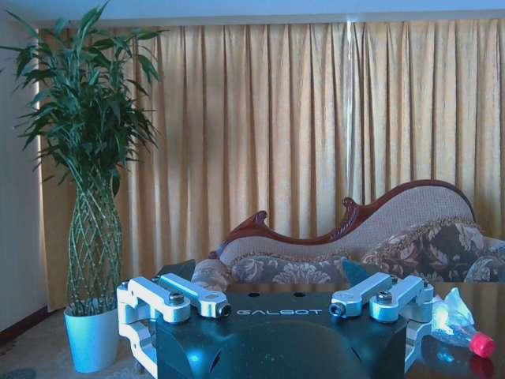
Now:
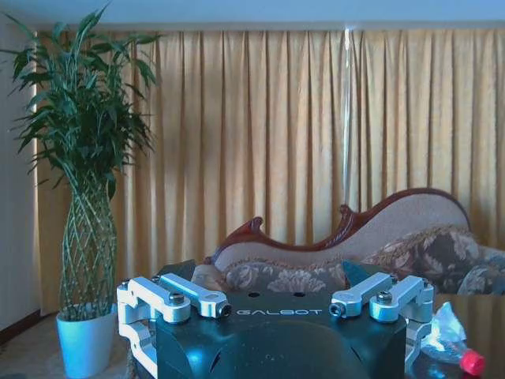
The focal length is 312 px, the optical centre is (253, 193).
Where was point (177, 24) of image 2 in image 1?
[178, 19]
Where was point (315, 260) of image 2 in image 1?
[320, 253]
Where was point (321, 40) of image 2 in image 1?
[323, 33]
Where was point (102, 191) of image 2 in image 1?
[107, 187]
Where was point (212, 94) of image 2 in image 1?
[214, 89]
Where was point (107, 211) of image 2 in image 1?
[112, 207]
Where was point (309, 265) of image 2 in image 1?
[314, 258]
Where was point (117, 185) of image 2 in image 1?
[122, 181]
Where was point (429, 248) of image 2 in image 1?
[434, 239]
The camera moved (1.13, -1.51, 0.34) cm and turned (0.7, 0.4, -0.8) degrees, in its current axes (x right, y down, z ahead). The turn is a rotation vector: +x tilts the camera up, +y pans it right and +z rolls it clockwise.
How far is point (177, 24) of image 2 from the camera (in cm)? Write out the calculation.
Same point in image 1: (178, 19)
Lens distortion: small
Without the rotation = (178, 19) rotated by (-0.7, -0.4, 0.8) degrees = (179, 23)
Shift in x = 179 - 177 = 2 px, too small to triangulate
Depth by eye ≈ 235.3 cm
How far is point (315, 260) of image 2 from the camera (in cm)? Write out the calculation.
Same point in image 1: (320, 253)
Lens distortion: small
Without the rotation = (320, 253) rotated by (-0.7, -0.4, 0.8) degrees = (317, 258)
Shift in x = 317 - 315 = 2 px, too small to triangulate
Depth by eye ≈ 187.2 cm
